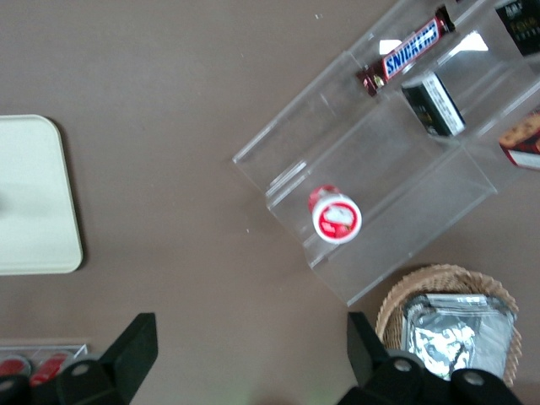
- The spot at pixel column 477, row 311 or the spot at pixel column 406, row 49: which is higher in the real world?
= spot at pixel column 477, row 311
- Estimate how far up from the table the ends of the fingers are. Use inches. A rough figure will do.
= 15
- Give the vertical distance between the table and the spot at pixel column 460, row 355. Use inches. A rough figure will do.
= 2
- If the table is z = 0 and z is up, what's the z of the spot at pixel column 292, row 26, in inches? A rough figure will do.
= 0
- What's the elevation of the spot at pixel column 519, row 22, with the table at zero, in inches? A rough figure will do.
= 5
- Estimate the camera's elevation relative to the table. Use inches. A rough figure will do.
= 21
